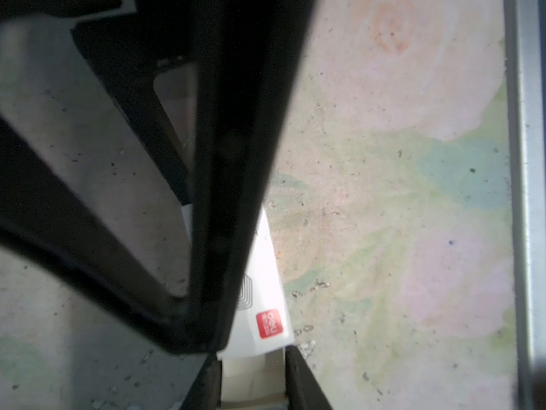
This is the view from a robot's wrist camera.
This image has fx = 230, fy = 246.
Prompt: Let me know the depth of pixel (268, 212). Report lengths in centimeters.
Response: 10.0 centimeters

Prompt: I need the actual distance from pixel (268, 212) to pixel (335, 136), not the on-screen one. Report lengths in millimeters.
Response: 43 millimeters

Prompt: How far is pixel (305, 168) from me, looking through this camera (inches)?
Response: 4.1 inches

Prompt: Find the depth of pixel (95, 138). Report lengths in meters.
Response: 0.097 meters

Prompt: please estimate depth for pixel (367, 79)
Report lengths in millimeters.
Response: 108 millimeters

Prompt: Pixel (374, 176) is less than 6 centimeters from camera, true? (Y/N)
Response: N

